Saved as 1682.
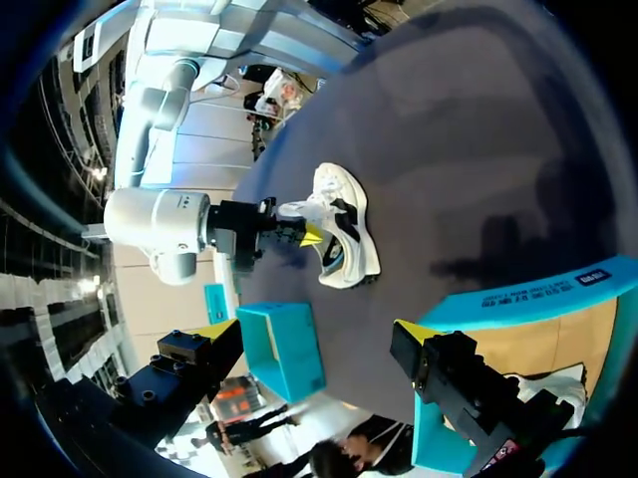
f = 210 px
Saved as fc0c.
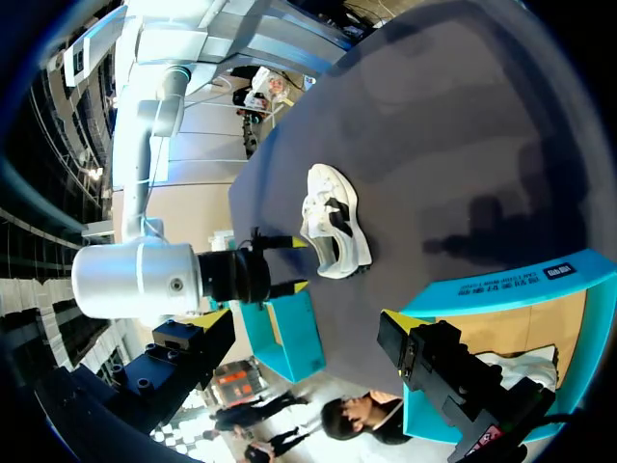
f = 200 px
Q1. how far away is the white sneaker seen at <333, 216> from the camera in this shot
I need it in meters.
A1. roughly 0.433 metres

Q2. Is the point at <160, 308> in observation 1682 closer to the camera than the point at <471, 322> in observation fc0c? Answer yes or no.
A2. no

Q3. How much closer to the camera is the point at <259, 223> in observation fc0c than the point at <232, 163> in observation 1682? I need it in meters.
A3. 1.514 metres

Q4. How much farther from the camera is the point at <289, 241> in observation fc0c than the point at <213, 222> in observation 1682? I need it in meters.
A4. 0.075 metres

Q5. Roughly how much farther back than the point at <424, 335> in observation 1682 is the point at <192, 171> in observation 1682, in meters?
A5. roughly 1.914 metres

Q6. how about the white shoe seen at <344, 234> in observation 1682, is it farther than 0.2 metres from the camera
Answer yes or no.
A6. yes

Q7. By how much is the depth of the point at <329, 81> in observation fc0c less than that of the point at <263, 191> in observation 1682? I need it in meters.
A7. 0.365 metres

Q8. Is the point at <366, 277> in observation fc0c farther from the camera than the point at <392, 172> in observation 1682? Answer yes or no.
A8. yes

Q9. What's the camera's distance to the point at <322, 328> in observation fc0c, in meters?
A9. roughly 0.626 metres

